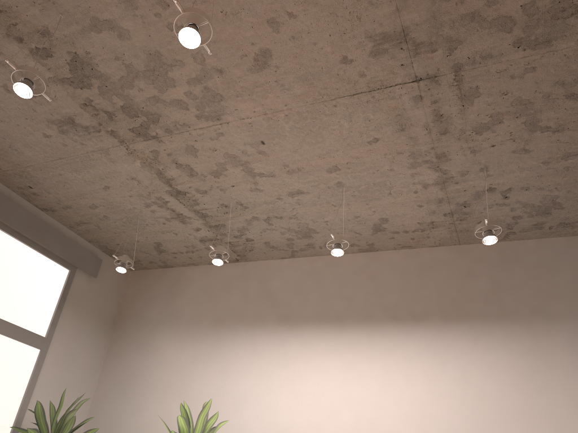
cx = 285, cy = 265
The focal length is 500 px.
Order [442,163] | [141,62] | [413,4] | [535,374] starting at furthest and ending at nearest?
[535,374] → [442,163] → [141,62] → [413,4]

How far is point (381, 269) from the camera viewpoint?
3702 mm

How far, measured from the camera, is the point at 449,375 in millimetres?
3160

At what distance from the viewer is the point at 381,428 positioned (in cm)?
318

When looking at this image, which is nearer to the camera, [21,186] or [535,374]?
[535,374]

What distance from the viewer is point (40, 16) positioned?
225cm

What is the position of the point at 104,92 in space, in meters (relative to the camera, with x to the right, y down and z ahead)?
(-0.96, -0.92, 2.64)

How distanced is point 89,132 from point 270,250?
163cm

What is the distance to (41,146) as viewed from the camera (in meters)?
3.16

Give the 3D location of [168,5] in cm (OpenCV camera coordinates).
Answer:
(-49, -110, 211)

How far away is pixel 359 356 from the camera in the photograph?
136 inches

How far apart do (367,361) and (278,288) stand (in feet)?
3.19

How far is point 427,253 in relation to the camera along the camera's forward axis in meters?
3.61

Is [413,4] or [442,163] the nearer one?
[413,4]

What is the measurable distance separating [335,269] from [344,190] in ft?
3.01

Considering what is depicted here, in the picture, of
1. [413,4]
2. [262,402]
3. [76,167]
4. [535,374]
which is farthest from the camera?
[262,402]

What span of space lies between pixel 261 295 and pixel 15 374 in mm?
1904

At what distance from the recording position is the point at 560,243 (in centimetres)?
325

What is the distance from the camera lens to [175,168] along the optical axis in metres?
3.17

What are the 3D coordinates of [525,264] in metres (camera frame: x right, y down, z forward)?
(1.58, 0.00, 3.28)

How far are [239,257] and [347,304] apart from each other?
3.50 feet

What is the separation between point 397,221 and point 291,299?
1058mm

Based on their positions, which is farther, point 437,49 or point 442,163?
point 442,163
